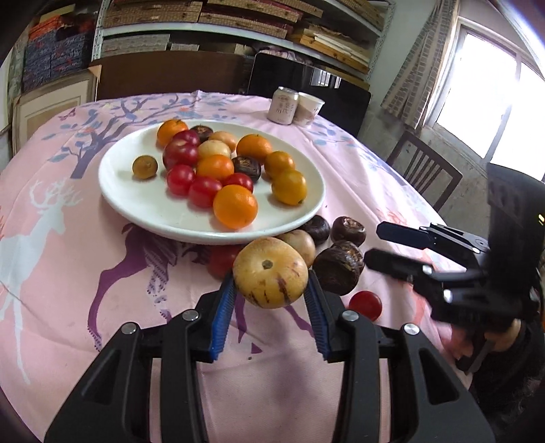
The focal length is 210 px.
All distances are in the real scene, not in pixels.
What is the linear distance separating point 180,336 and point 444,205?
1.609 metres

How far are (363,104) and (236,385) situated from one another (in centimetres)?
175.2

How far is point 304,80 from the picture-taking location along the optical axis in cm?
105.6

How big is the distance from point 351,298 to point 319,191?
114 millimetres

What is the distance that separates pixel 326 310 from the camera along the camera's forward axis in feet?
0.266

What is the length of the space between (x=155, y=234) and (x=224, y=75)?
115.0cm

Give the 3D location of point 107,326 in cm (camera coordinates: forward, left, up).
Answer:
(10.1, 11.3, -7.1)

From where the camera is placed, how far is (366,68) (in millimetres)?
1163

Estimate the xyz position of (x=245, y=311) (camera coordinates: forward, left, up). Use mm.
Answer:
(145, 18, -65)

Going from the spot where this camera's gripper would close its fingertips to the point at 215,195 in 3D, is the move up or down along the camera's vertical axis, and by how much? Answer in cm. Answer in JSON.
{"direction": "up", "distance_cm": 6.0}

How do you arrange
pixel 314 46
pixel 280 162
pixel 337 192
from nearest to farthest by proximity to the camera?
pixel 280 162
pixel 337 192
pixel 314 46

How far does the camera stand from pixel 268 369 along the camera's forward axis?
11.7cm

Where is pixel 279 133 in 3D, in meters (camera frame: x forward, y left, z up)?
(0.421, -0.021, 0.195)

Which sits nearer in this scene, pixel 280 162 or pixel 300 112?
pixel 280 162

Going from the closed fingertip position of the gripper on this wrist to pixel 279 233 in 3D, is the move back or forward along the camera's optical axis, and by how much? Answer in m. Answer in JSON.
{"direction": "forward", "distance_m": 0.020}

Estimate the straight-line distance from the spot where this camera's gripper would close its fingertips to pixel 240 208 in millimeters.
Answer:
60

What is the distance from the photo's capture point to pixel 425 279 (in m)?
0.109

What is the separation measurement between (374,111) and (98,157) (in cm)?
178.0

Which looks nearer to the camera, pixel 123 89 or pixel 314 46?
pixel 123 89

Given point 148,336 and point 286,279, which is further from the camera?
point 286,279

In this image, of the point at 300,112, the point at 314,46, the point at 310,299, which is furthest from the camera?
the point at 314,46

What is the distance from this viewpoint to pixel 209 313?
0.265 feet

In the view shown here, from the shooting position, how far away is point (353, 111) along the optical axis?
4.367 feet

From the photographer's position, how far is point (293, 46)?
959mm

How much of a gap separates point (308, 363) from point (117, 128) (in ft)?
1.444

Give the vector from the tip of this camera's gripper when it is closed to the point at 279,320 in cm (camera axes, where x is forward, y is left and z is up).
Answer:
(1.6, -0.8, -3.8)

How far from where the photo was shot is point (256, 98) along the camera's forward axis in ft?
1.973
